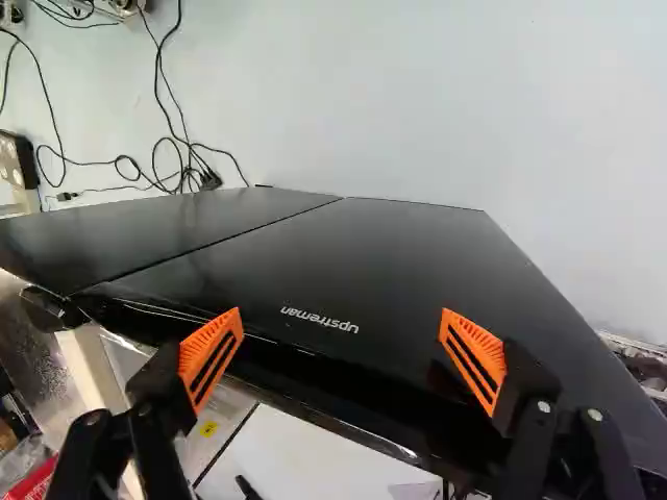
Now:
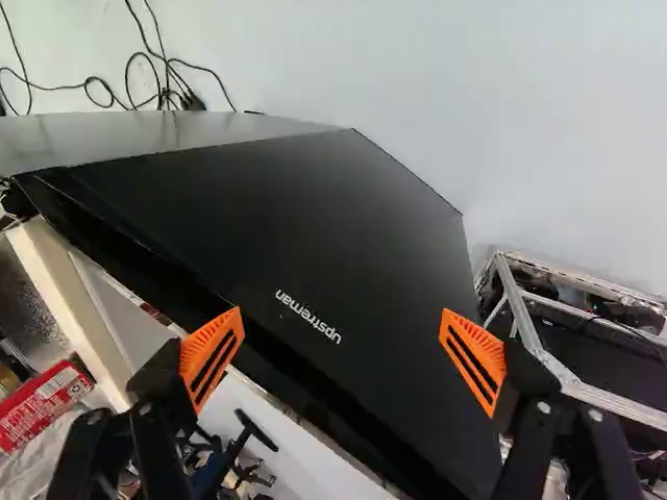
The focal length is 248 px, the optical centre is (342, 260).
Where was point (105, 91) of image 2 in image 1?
[133, 167]
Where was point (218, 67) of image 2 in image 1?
[233, 149]
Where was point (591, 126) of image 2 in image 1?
[565, 190]
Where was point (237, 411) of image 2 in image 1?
[237, 478]
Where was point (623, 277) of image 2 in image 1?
[625, 328]
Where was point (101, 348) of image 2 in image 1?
hidden
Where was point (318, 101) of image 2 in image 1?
[319, 175]
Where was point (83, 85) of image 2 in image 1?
[114, 162]
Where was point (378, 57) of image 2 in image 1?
[370, 141]
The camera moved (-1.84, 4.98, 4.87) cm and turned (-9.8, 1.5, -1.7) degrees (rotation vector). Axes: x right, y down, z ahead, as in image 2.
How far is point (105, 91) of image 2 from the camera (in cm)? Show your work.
Same point in image 1: (133, 167)
Lens distortion: too large to triangulate
Depth by eye ~ 108.7 cm
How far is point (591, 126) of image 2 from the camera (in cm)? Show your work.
Same point in image 1: (565, 190)
Lens distortion: too large to triangulate
Depth by eye ~ 60.7 cm
